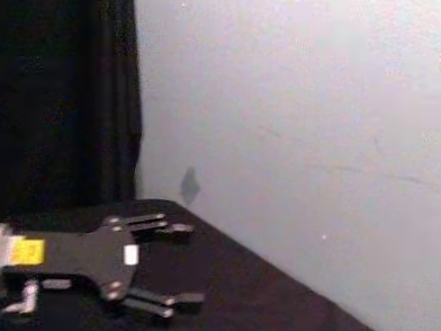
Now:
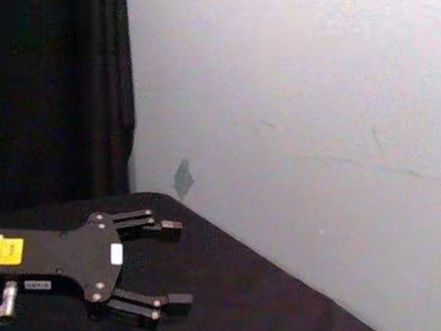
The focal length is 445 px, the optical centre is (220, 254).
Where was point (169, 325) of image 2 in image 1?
[181, 323]
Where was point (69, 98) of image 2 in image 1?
[78, 106]
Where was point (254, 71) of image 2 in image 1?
[260, 81]
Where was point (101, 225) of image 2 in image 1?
[116, 228]
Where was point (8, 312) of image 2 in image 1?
[29, 309]
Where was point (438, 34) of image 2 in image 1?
[437, 47]
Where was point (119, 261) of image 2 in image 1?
[134, 262]
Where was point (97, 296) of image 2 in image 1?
[113, 295]
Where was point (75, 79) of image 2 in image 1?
[85, 87]
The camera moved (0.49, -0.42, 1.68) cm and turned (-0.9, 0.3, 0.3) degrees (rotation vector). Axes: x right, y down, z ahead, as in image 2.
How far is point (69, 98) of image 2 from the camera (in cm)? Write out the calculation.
Match in image 1: (78, 106)
Lens distortion: small
With the camera's turn undone = (78, 106) rotated by (0.9, -0.3, -0.3) degrees = (74, 99)
Parallax in x = 74 - 69 = 5 px, too small to triangulate
Depth ≈ 87.8 cm
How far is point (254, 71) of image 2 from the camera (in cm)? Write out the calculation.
Match in image 1: (260, 81)
Lens distortion: small
With the camera's turn undone = (260, 81) rotated by (0.9, -0.3, -0.3) degrees = (257, 73)
Parallax in x = 257 - 254 = 3 px, too small to triangulate
Depth ≈ 58.2 cm
